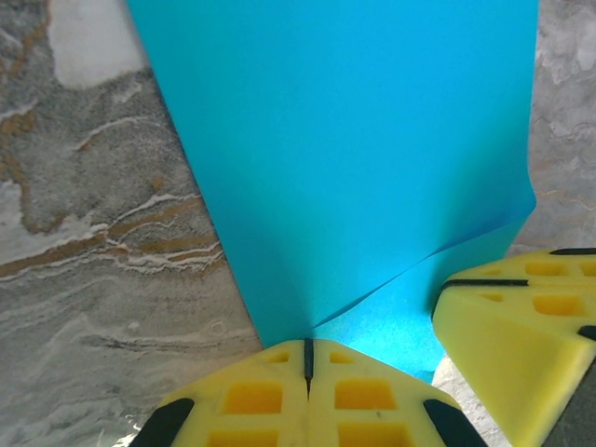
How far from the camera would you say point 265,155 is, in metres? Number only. 0.072
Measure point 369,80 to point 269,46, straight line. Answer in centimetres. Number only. 2.3
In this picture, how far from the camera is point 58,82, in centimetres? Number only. 5.3
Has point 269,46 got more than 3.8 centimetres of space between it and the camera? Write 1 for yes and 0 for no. 1
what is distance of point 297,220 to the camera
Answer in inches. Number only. 3.2
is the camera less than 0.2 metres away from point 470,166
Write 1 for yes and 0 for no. 1
